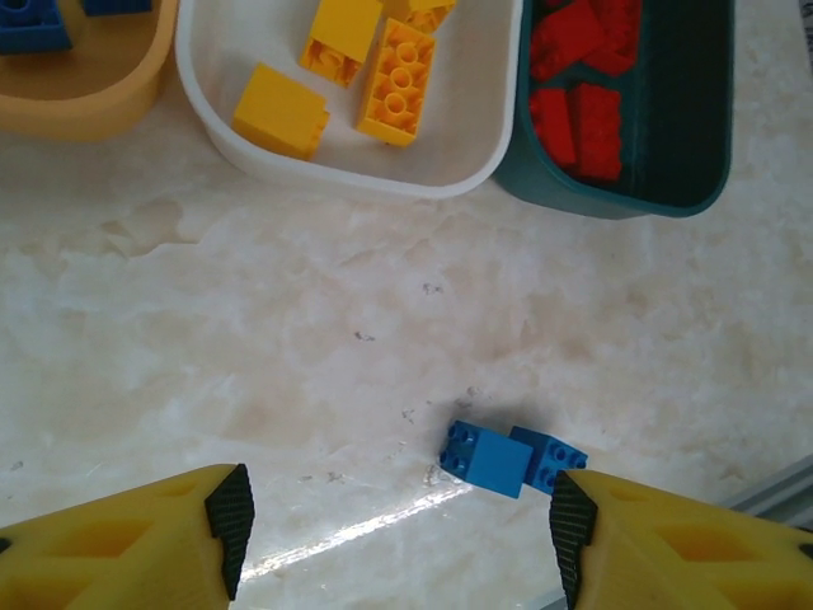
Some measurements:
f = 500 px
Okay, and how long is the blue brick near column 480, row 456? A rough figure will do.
I make the blue brick near column 480, row 456 about 2 in.
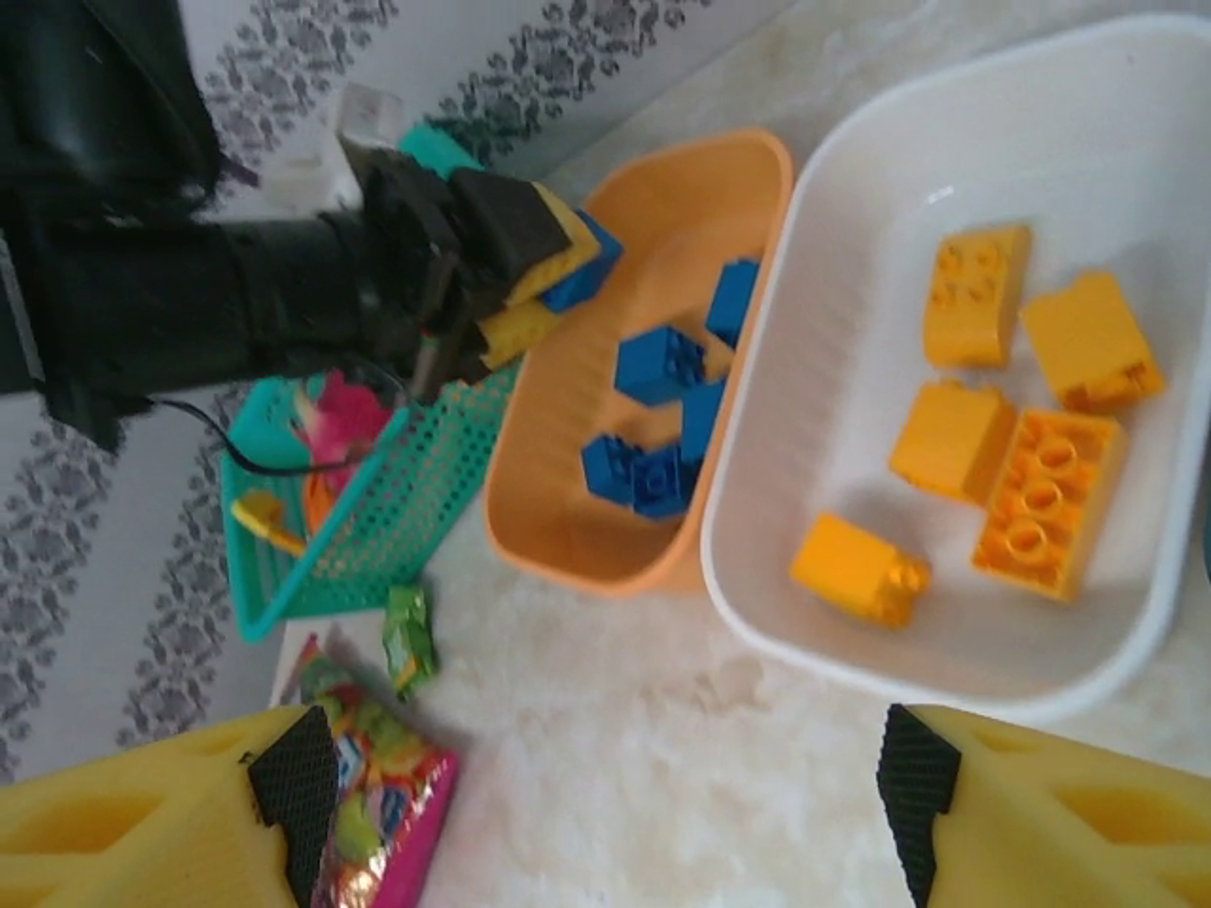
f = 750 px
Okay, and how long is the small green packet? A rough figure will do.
I make the small green packet about 3 in.
